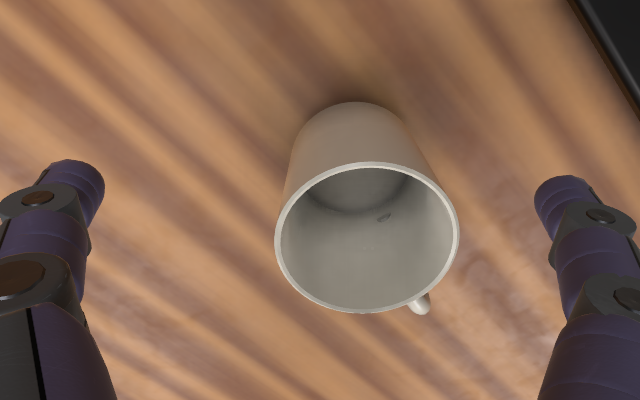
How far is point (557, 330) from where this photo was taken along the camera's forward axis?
38.3cm

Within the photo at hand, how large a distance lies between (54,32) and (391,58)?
7.92 inches

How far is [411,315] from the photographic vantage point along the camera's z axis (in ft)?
1.227

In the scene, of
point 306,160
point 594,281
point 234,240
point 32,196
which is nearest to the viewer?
point 594,281

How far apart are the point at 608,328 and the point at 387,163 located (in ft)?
0.406

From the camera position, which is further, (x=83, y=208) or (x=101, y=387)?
(x=83, y=208)

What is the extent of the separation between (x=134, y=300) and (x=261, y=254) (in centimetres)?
11.8

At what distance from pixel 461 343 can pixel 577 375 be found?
346mm

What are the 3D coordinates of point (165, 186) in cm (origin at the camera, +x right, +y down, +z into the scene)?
(-10.9, -1.0, 31.2)

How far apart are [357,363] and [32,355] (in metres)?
0.368

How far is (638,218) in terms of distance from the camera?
0.326 m

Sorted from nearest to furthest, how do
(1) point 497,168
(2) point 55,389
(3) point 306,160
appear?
(2) point 55,389
(3) point 306,160
(1) point 497,168

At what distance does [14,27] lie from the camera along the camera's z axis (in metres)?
0.259

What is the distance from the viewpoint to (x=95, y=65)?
0.886 ft

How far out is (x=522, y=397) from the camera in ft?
1.404

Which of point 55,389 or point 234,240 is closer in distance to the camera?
point 55,389

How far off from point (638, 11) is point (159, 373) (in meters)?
0.450

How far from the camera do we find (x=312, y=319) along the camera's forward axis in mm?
376

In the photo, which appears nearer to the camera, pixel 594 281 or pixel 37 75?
pixel 594 281

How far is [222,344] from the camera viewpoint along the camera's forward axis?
0.391 meters

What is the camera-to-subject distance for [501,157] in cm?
30.1

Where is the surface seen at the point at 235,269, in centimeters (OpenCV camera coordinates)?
(-6.7, 5.5, 34.9)

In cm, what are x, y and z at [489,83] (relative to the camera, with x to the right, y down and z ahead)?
(10.6, -7.3, 27.6)
